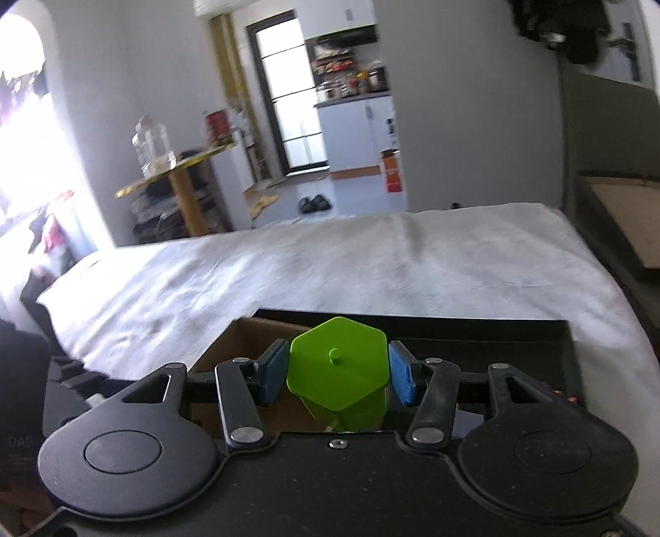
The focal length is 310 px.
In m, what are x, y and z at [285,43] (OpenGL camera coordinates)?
(-0.588, 2.476, -2.629)

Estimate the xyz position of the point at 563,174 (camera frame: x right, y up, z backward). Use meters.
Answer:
(1.244, 0.540, -1.312)

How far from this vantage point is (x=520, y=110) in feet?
3.96

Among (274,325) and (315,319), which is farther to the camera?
(315,319)

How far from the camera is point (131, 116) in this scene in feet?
4.83

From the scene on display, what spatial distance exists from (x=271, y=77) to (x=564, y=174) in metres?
3.03

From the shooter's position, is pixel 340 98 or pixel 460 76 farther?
pixel 340 98

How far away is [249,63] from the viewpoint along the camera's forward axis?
278.6cm

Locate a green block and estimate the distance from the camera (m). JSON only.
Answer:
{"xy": [339, 372], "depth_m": 0.124}

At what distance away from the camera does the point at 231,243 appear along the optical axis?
2.691 ft

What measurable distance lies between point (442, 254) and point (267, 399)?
1.640 feet

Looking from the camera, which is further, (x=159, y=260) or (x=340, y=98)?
(x=340, y=98)

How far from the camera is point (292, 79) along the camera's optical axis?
2863 mm

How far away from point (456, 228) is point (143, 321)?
69.4 cm

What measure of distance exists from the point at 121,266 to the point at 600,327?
1290mm

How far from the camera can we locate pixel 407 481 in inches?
1.74

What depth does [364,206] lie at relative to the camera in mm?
2147

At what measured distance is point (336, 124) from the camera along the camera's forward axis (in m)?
2.62
